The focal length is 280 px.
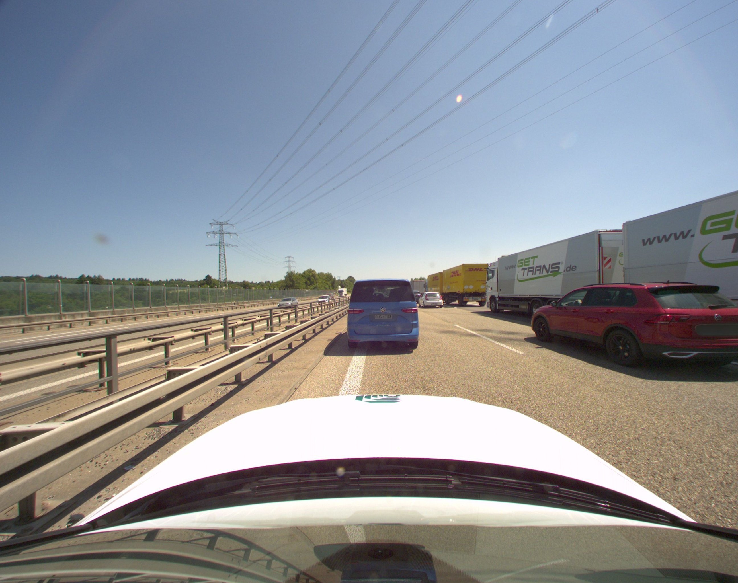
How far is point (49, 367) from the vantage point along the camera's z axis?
3654 mm

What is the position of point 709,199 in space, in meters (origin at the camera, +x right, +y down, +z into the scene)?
(8.05, -2.13, 6.61)

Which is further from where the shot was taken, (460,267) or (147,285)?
(147,285)

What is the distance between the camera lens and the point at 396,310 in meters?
6.90

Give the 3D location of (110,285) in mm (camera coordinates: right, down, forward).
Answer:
(-23781, -378, 24881)

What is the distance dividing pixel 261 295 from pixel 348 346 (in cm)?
5408

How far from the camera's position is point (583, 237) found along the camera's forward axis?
10614 mm

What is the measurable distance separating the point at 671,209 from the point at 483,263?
744 inches

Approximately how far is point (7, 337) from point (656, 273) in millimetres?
30966

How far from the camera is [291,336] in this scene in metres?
6.13

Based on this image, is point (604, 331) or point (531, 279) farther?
point (531, 279)

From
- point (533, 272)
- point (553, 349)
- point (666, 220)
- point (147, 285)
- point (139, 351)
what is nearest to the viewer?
point (139, 351)

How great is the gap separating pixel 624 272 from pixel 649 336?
5048 mm

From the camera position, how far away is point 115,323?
23633 millimetres

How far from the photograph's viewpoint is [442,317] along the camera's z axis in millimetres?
15958

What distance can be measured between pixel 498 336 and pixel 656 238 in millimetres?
5076

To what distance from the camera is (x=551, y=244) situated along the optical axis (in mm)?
12688

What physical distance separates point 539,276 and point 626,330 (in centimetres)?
898

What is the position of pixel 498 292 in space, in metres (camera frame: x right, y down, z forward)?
(8.10, 0.18, 18.04)

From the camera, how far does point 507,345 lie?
7490mm

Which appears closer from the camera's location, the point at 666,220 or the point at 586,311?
the point at 586,311

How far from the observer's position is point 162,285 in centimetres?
3081

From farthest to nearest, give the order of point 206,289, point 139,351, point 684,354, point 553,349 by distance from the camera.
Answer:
point 206,289 > point 553,349 > point 139,351 > point 684,354
